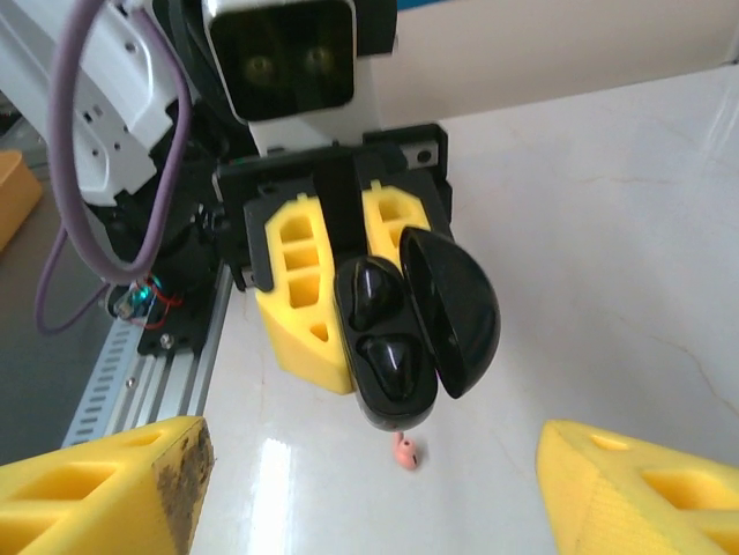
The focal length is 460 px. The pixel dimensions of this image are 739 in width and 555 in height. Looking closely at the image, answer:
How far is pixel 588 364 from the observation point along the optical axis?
364 millimetres

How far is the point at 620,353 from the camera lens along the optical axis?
0.365 metres

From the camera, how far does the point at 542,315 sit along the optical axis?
40.2cm

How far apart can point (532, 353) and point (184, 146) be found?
0.306 m

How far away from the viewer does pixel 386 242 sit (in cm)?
14.6

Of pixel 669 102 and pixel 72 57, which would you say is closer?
pixel 72 57

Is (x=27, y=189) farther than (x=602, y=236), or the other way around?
(x=27, y=189)

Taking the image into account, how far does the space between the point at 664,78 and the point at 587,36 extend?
11.8 centimetres

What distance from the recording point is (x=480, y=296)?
109 mm

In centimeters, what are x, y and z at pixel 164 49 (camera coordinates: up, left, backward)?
(12.5, 11.1, -24.6)

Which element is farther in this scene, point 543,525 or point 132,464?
point 543,525

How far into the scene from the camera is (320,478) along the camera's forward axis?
1.138 feet

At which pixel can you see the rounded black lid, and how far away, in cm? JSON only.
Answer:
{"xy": [453, 306], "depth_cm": 10.8}

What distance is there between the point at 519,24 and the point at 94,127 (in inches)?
21.54

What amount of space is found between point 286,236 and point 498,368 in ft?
0.914

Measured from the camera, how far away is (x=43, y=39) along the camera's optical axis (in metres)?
0.309

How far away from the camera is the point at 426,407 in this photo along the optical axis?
10.9 cm

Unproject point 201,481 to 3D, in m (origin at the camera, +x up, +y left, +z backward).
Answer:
(-0.041, 0.033, -0.090)
